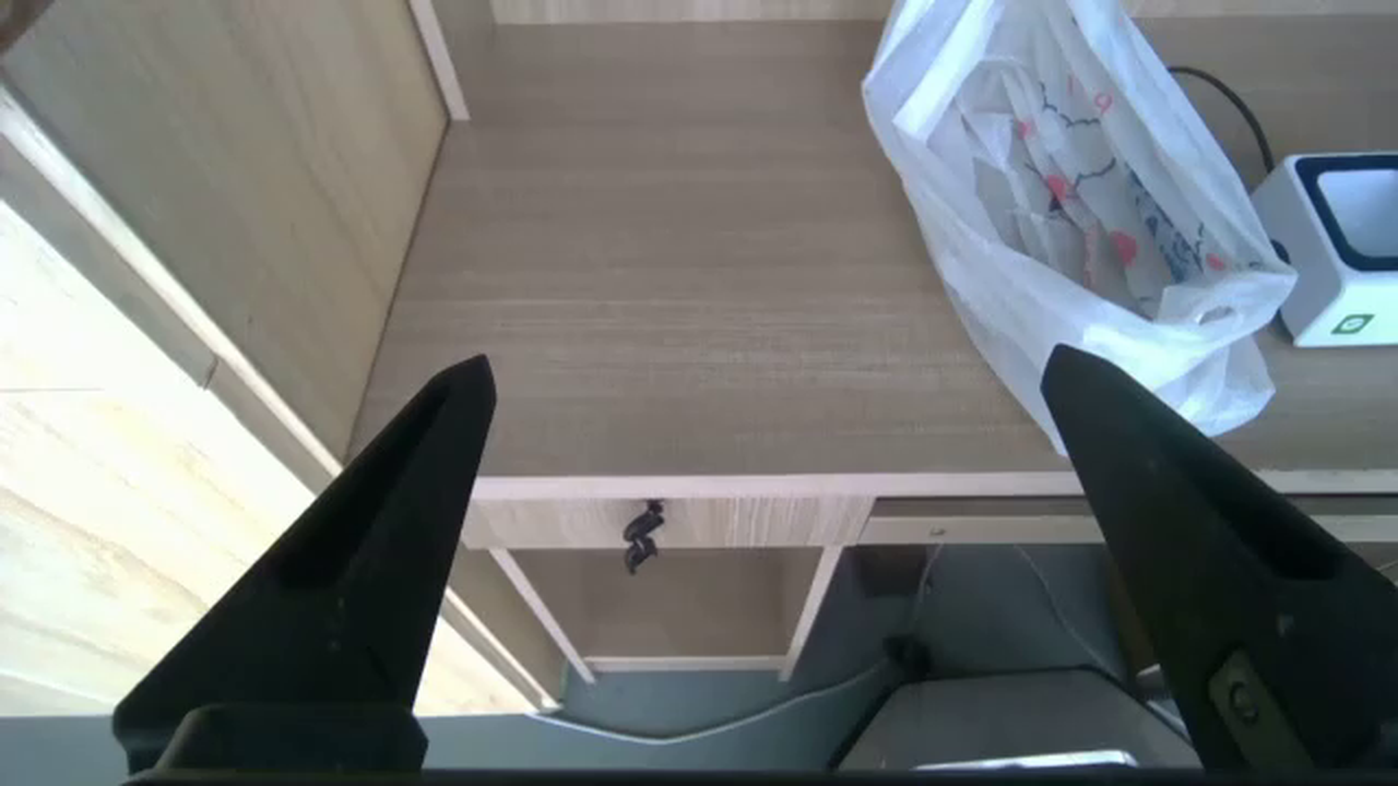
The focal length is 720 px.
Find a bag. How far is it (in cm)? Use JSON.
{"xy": [1080, 186], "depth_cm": 50.4}
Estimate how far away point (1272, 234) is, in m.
0.458
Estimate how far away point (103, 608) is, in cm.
55.0
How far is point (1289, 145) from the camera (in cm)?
56.4
